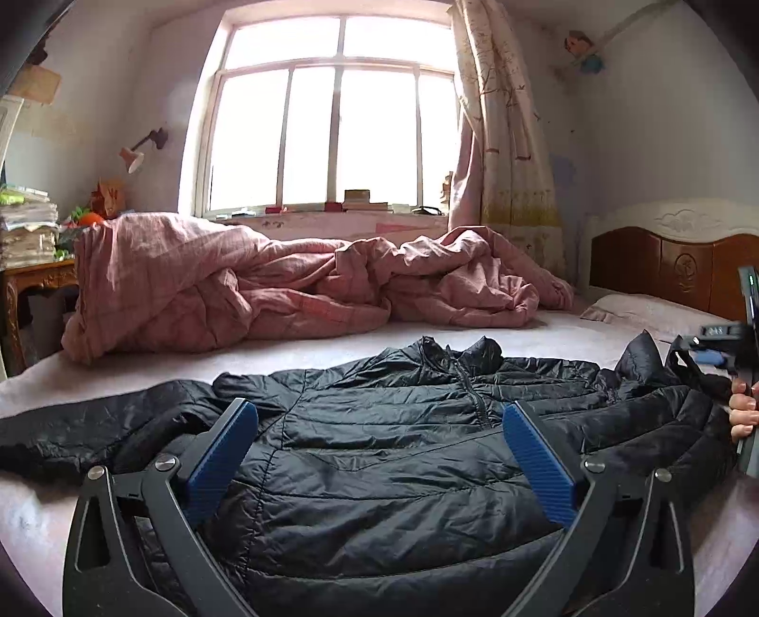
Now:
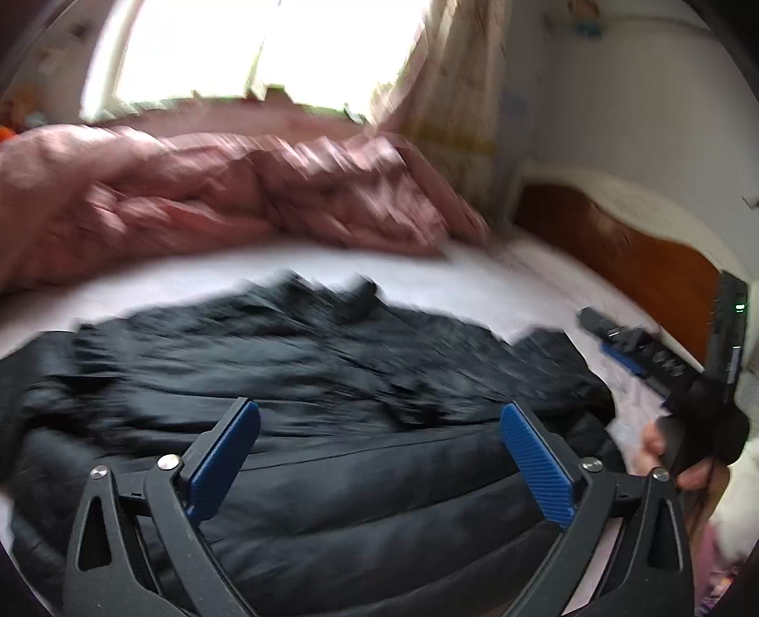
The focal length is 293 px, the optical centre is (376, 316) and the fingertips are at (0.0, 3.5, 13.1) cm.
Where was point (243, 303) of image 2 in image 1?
[384, 361]
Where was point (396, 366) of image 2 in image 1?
[526, 397]
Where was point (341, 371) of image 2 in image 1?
[484, 403]
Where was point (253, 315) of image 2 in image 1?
[395, 370]
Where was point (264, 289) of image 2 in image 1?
[401, 349]
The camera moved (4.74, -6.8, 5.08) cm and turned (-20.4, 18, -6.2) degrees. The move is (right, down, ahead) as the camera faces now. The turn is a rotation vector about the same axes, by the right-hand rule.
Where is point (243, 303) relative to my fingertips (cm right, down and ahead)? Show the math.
In image 1: (384, 361)
Lens distortion: small
With the camera's turn undone = (384, 361) rotated by (20.4, -18, 6.2) degrees = (289, 250)
Disparity in y = 250 − 303 = -53 px
Pixels from centre = 250 − 316 = -66 px
Depth = (focal length × move down − pixels from centre × move ahead) / disparity = (293 × (-6.8) − (-66) × 5.08) / (-53) = (-1992.4 − (-335.28)) / (-53) = -1657.12 / (-53) = 31.3 cm
Right of the camera ≈ -15.3 cm
Down from the camera ≈ -1.4 cm
From the fingertips = (right, down, depth) − fingertips = (-15.3, -1.4, 31.3) − (0.0, 3.5, 13.1) = (-15.3, -4.9, 18.2) cm
Between the fingers? no
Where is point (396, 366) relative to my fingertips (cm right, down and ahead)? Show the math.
In image 1: (526, 397)
Lens distortion: too large to triangulate
Estimated depth ≈ 32.5 cm
Right of the camera = (x − centre x) × depth / focal length = (396 − 376) × 32.5 / 293 = 2.2 cm
Down from the camera = (y − centre y) × depth / focal length = (366 − 316) × 32.5 / 293 = 5.5 cm
From the fingertips = (right, down, depth) − fingertips = (2.2, 5.5, 32.5) − (0.0, 3.5, 13.1) = (2.2, 2.0, 19.4) cm
Between the fingers? no
